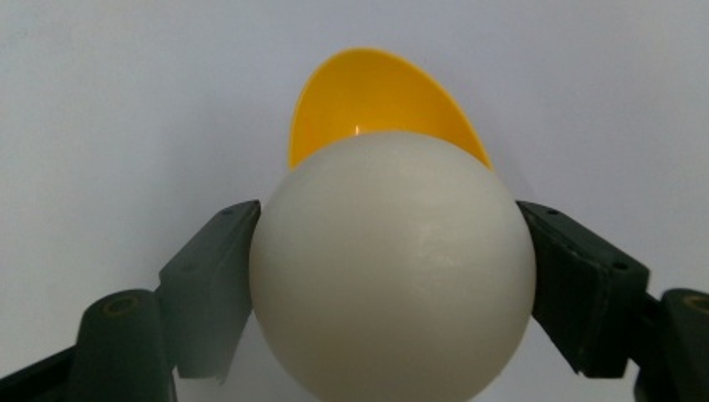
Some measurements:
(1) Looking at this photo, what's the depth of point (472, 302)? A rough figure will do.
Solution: 72 mm
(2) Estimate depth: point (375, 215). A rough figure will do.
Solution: 73 mm
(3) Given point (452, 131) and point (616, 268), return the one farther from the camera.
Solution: point (452, 131)
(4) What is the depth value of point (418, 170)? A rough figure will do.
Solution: 77 mm
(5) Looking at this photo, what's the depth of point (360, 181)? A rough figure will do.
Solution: 75 mm
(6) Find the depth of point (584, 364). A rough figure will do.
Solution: 70 mm
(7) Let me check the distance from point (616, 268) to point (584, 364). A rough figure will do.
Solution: 20 mm
